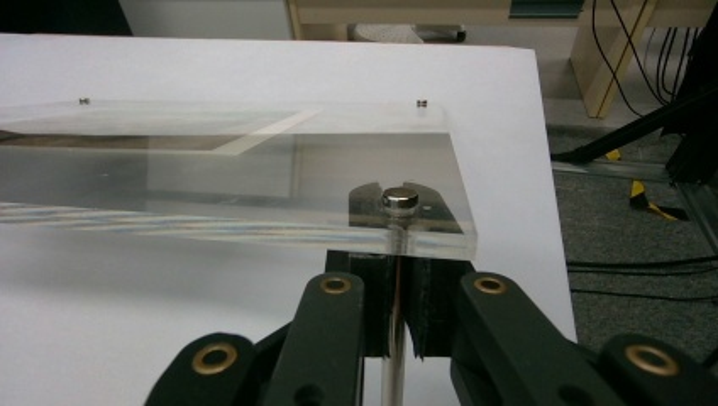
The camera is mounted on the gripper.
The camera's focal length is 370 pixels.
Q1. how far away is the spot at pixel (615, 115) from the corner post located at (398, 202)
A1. 163.7 centimetres

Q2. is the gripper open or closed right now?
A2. it looks mostly closed, with its jaws close together around the metal post.

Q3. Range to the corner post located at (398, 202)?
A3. 8.4 centimetres

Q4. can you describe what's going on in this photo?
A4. a black gripper reaches in from the bottom toward a shiny metal post at the corner of a thick clear sheet, which sits over a white surface. two small metal pieces stick up near the sheet's far edge. behind it there's grey carpet, some dark cables, and pale wooden furniture.

